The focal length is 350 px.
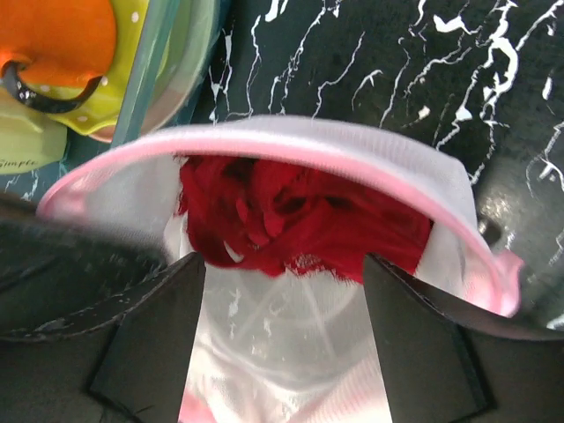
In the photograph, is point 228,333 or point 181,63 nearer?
point 181,63

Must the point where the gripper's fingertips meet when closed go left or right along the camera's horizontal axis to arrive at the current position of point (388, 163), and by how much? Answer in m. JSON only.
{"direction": "right", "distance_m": 0.035}

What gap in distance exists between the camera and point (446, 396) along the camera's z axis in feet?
0.236

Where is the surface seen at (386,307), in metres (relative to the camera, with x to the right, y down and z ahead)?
(0.033, 0.030, 0.113)

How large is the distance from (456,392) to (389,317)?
0.043 m

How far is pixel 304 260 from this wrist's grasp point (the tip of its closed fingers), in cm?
9.8

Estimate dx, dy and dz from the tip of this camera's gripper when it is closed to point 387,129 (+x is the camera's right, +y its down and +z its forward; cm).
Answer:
(6.4, -7.2, 6.2)

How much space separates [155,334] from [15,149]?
284mm

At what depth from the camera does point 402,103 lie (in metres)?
0.205

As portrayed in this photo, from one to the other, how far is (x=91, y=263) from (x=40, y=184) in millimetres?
338

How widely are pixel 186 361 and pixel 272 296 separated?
0.147 m

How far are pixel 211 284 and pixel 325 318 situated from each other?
10.2 centimetres

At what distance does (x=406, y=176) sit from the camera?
0.346 feet

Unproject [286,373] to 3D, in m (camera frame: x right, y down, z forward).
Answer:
(0.001, 0.124, 0.271)

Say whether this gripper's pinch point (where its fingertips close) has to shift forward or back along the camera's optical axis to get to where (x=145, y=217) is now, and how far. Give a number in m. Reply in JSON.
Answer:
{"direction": "back", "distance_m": 0.024}

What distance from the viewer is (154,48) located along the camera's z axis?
0.180m

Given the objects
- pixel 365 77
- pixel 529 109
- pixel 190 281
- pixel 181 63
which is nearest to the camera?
pixel 190 281

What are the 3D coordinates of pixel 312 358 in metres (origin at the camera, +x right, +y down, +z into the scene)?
(0.020, 0.108, 0.259)

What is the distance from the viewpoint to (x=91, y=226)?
0.359 ft

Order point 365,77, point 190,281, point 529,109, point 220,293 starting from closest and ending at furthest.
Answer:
point 190,281
point 529,109
point 365,77
point 220,293

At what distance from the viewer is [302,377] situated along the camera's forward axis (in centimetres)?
26.5

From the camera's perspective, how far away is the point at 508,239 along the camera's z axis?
0.631 ft

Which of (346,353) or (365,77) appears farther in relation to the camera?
(346,353)

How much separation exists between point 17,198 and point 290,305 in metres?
0.191

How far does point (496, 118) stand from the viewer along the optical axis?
186mm

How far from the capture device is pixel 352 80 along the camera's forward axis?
21.5 centimetres
